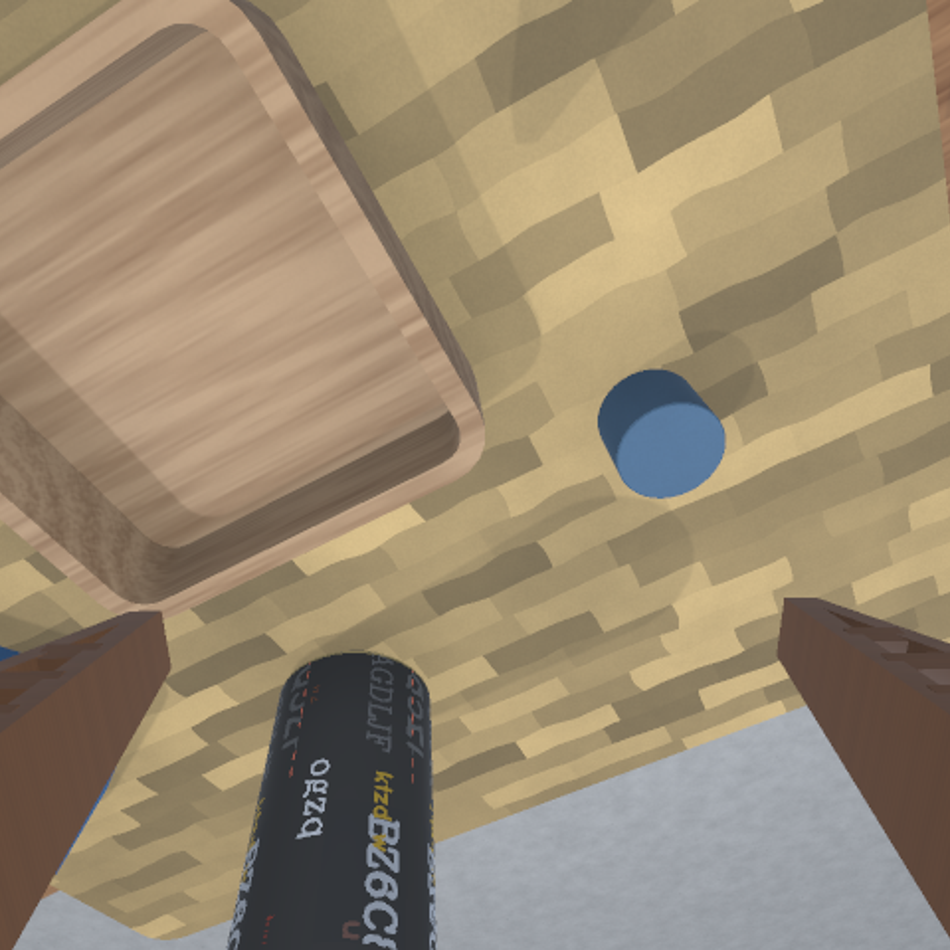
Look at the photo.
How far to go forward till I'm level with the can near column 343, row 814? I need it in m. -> Approximately 0.063m
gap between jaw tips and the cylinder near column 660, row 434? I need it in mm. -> Approximately 97mm
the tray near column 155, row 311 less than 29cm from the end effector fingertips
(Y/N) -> Y
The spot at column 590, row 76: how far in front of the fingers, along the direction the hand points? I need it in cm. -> Approximately 8.5cm
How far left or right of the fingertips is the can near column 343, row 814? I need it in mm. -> 34mm left
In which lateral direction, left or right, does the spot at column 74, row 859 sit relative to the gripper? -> Left
